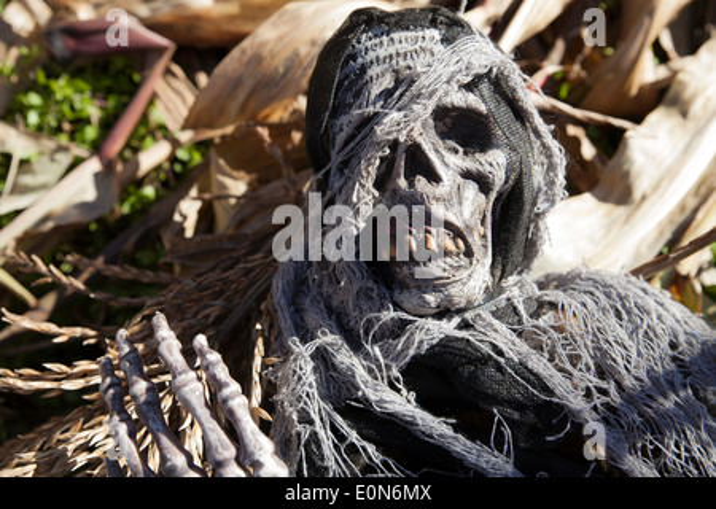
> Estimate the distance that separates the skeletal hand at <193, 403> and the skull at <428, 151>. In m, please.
0.184 metres
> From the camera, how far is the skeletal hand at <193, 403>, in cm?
54.6 centimetres
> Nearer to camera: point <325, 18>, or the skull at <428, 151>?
The skull at <428, 151>
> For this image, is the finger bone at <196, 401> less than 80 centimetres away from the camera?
Yes
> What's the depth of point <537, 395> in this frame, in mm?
585 millimetres
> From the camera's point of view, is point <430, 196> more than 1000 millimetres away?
No
